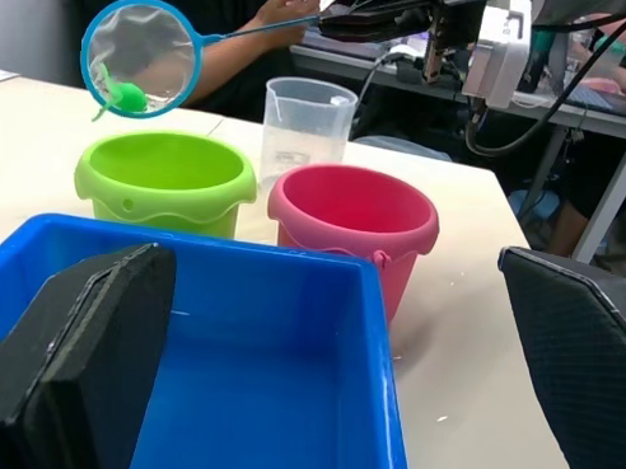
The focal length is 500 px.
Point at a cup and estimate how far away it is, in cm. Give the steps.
Position in the image: (309, 112)
Endpoints: (264, 132), (346, 139)
Apparent span = sqrt((346 - 264)**2 + (139 - 132)**2) = 82 px
Actual span ~ 9.0 cm
Depth = focal length * actual span / apparent span = 500 * 9.0 / 82 = 54.9 cm
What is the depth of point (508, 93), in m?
0.31
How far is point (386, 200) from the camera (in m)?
0.40
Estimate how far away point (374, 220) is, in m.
0.41
